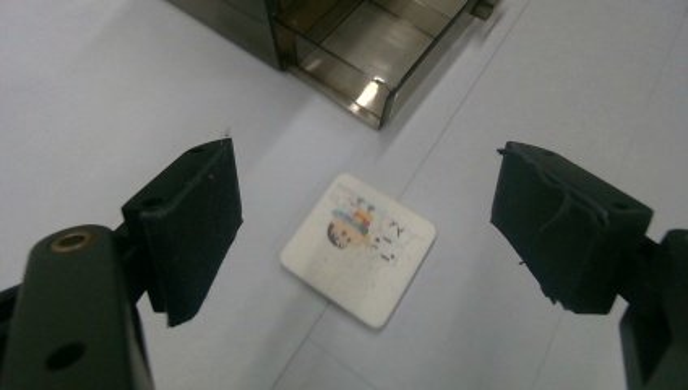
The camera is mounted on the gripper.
depth from camera for the card at [359, 247]
Give it in cm. Roughly is fine. Digits only.

17

checking depth order, the surface at [83, 174] or the surface at [412, 33] nearer the camera?

surface at [83, 174]

What's the distance to the surface at [378, 317] from the camera position (cm)? Roughly is fine. Digits only.

16

Say the depth of the surface at [481, 348]. Give it in cm. Roughly is fine. Digits only.

16

Is the surface at [372, 112] in excess of 10 centimeters from the lens? Return a boolean.

True

Judge whether the surface at [651, 106] lies more than 40 centimeters away from the camera. Return a boolean.

False

What distance is the surface at [344, 202] from the camera at (cm)? Roughly is fine. Digits only.

18

Estimate how far the card at [359, 247] lies from the surface at [481, 348] in the physical scene. Give it in cm. Roughly is fine. Digits only.

7

